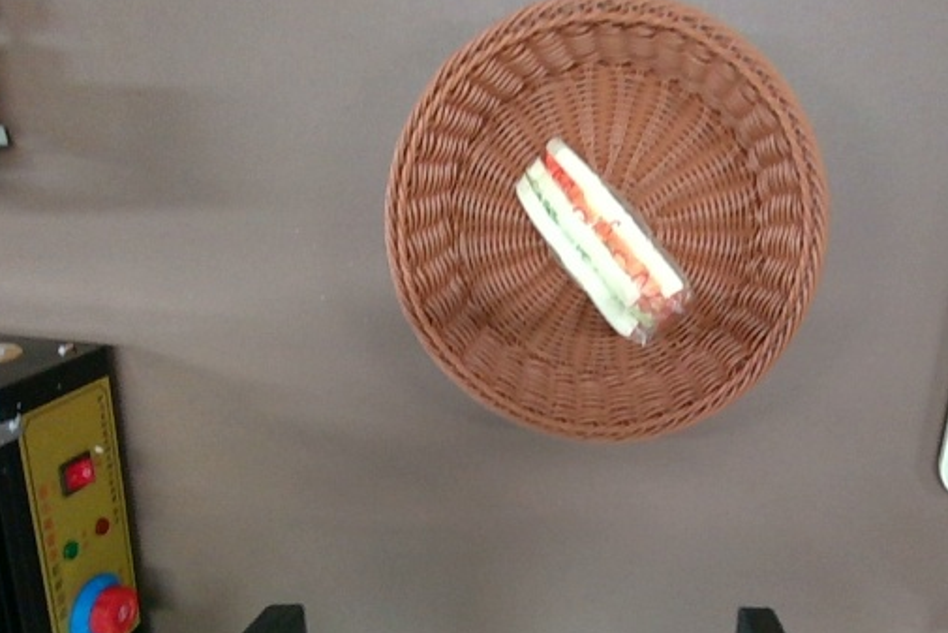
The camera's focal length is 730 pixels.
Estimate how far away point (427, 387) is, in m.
0.579
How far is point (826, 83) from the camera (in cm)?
49.9
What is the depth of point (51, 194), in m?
0.542
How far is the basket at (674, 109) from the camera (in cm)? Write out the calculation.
Real span: about 28.9 cm
Edges: (387, 216), (826, 216)
Span in the image = 826 - 387 = 439 px
Depth = focal length * real span / span in the image = 730 * 28.9 / 439 = 48.1 cm
